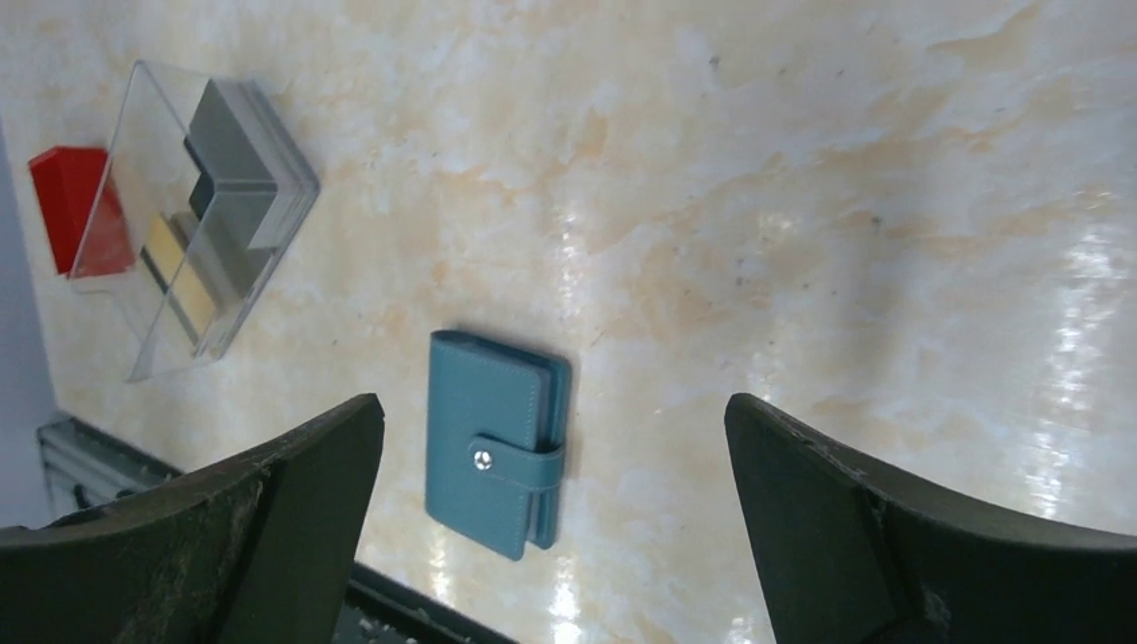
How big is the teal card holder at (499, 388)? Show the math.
Physical size ~ 10.9 cm
Edges: (485, 546), (502, 343)
Size in pixels = sqrt((502 - 485)**2 + (546 - 343)**2) = 204 px
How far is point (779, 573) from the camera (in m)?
0.113
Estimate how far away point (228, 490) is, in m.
0.084
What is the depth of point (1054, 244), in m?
0.177
